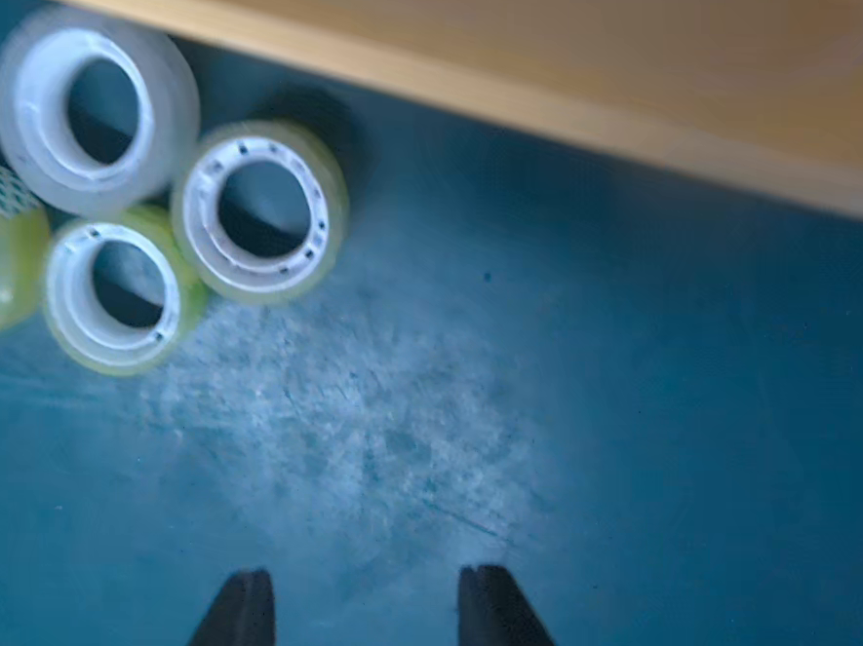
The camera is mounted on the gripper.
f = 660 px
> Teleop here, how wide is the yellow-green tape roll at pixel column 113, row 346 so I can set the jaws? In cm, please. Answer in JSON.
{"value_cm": 4}
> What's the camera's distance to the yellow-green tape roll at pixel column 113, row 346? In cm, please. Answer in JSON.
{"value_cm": 18}
